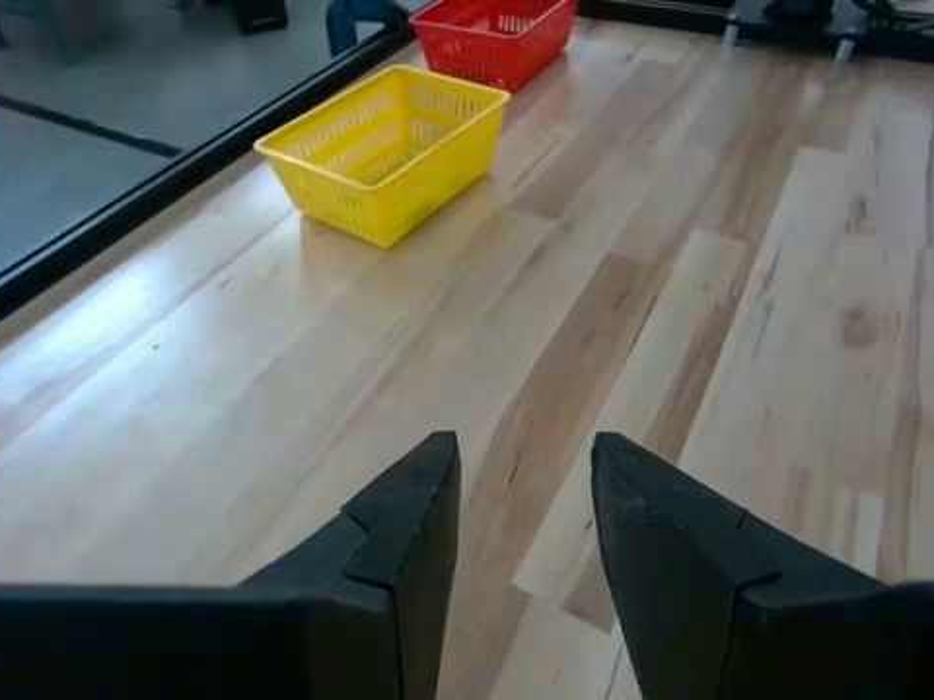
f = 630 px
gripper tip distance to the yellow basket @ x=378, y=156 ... 0.440 metres
